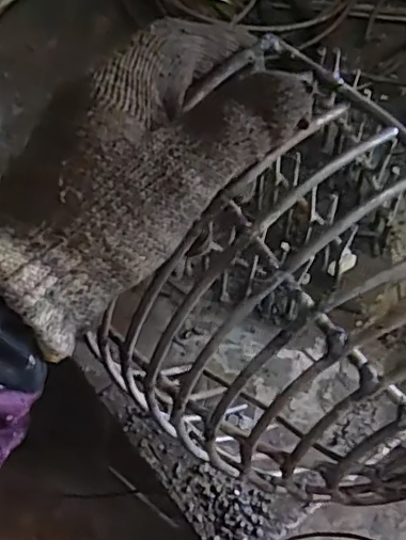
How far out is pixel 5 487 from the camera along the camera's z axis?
129.5 cm

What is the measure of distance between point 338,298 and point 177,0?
459 millimetres

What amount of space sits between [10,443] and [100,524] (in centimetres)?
112.3

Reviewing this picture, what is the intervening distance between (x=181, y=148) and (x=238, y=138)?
0.022 meters

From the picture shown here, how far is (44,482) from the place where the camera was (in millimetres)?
1324

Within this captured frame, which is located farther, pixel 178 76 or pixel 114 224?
pixel 178 76

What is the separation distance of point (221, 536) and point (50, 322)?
0.790 ft

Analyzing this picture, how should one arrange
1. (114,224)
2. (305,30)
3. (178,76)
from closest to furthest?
1. (114,224)
2. (178,76)
3. (305,30)

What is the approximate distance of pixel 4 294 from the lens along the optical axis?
22.0 centimetres

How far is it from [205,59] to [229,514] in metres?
0.288

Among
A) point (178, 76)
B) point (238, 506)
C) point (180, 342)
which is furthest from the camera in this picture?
point (180, 342)

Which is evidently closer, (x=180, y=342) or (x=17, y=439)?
(x=17, y=439)

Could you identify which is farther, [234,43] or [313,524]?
[313,524]

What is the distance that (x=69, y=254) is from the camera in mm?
228

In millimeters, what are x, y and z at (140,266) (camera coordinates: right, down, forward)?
(-24, -1, 240)

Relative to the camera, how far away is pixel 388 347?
0.468 meters

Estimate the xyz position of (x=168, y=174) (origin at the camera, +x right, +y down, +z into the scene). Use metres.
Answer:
(-0.013, -0.035, 0.233)

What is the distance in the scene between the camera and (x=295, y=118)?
246 mm

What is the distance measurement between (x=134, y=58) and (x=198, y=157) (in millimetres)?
49

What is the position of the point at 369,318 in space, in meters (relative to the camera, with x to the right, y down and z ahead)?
(0.128, 0.038, 0.482)

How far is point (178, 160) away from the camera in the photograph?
0.235 metres

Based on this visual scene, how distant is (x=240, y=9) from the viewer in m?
0.595

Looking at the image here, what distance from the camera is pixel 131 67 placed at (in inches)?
9.69
